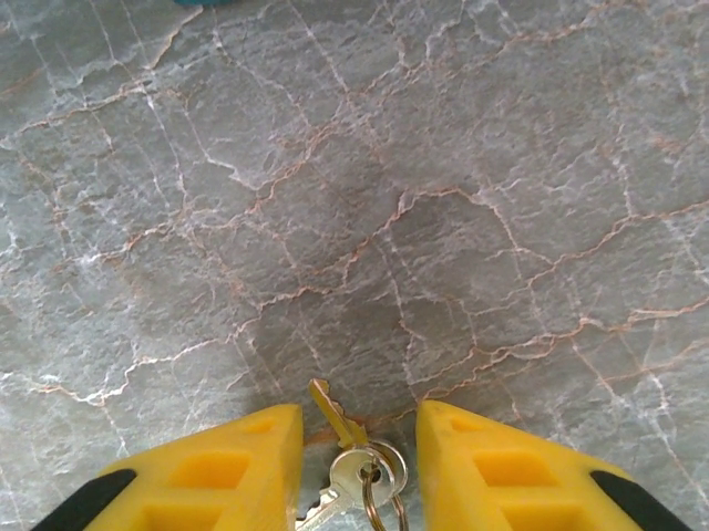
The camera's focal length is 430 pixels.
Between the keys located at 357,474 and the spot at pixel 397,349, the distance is 0.03 m.
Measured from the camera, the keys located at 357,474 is 0.09 m away.
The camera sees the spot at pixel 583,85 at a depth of 0.08 m.
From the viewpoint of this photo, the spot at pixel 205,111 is 0.09 m away.
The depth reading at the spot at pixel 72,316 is 0.10 m.
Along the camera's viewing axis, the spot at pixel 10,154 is 0.09 m out.
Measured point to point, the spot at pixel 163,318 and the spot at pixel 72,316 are 0.02 m apart.
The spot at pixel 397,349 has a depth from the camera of 0.09 m.
